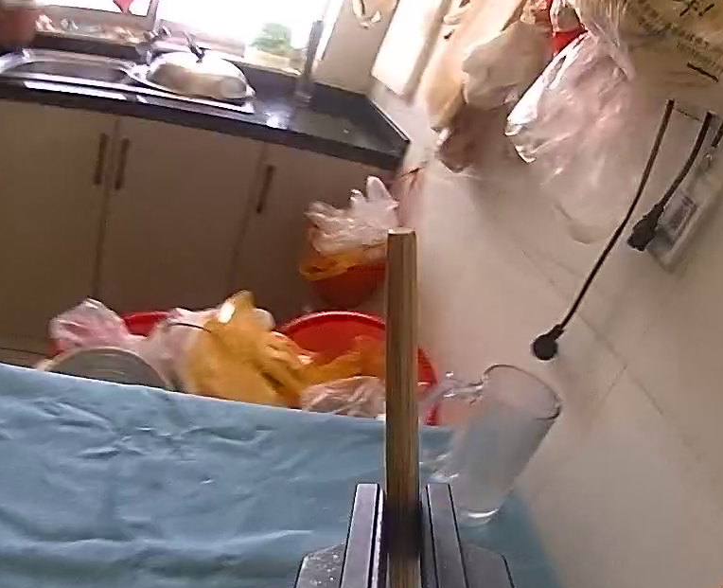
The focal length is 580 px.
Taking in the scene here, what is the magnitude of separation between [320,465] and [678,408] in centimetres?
38.2

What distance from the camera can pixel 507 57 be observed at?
86.7 cm

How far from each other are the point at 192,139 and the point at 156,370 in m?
0.68

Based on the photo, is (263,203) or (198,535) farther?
(263,203)

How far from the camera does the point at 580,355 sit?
715mm

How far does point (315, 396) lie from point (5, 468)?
1.795 feet

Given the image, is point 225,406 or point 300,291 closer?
point 225,406

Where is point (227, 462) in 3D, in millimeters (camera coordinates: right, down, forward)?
(-127, 155, 519)

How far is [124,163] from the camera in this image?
51.79 inches

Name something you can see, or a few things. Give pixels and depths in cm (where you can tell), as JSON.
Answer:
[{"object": "blue-clothed bench", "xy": [30, 525], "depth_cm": 38.0}, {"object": "chopstick", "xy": [401, 383]}]

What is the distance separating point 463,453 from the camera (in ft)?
1.74

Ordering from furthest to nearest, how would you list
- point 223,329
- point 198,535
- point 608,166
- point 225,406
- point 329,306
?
1. point 329,306
2. point 223,329
3. point 608,166
4. point 225,406
5. point 198,535

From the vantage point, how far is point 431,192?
1248mm

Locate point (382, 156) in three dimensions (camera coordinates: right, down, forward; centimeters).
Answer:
(5.1, -34.6, 143.9)

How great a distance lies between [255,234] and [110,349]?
697 millimetres

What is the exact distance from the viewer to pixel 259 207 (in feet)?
4.74

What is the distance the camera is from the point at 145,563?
0.39 metres

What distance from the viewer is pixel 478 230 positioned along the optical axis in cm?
102.3
